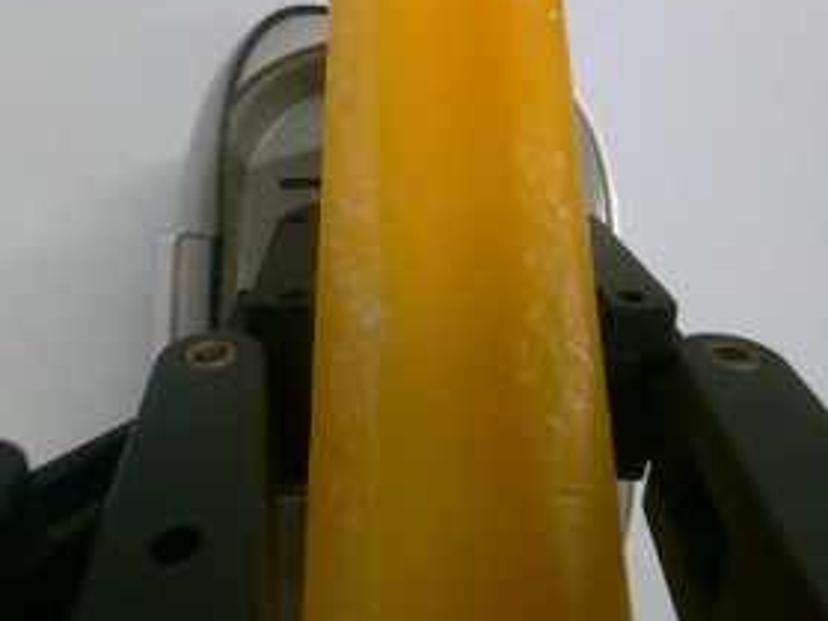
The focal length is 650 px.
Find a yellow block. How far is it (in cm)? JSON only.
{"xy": [464, 506], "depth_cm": 6.8}
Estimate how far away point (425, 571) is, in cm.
6.7
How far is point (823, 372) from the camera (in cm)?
20.5
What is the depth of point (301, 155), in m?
0.144
